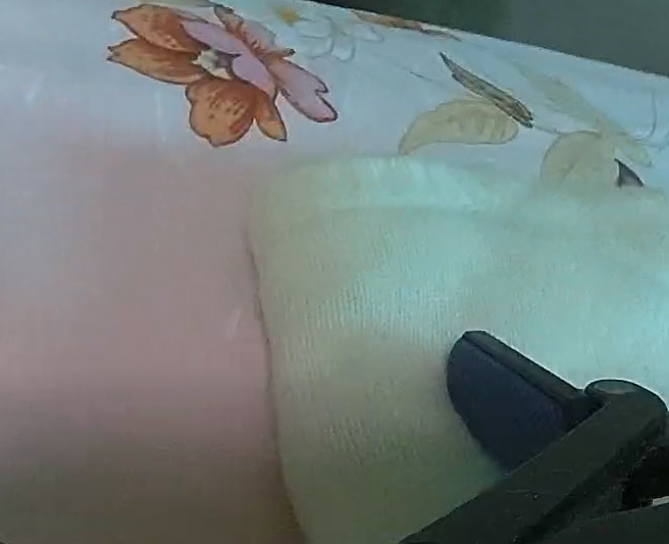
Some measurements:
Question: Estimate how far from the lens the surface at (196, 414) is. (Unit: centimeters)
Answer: Its depth is about 15.2 cm.

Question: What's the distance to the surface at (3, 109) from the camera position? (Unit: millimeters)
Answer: The camera is 183 mm from the surface at (3, 109).

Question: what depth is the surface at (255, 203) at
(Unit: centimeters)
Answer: Approximately 19.5 cm.

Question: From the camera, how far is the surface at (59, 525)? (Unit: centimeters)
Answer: The surface at (59, 525) sits about 12.7 cm away.

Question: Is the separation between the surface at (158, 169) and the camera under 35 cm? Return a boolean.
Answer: true

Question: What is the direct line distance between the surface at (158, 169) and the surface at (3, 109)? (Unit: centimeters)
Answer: Estimated: 4.4 cm.

